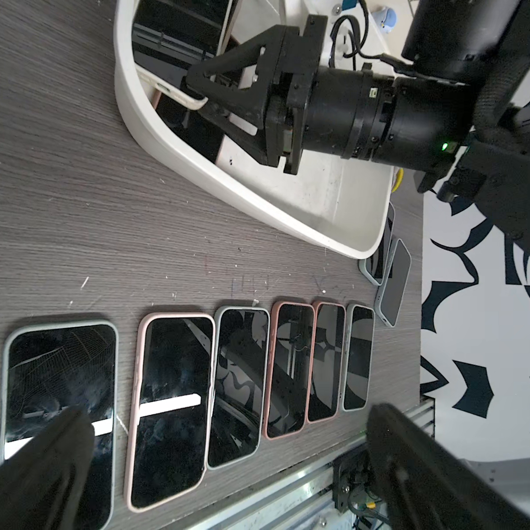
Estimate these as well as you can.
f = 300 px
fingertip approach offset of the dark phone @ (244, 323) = 7.7 inches.
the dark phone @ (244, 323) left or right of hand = Right.
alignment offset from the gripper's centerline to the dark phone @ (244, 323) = 0.9 inches to the right, 4.7 inches down.
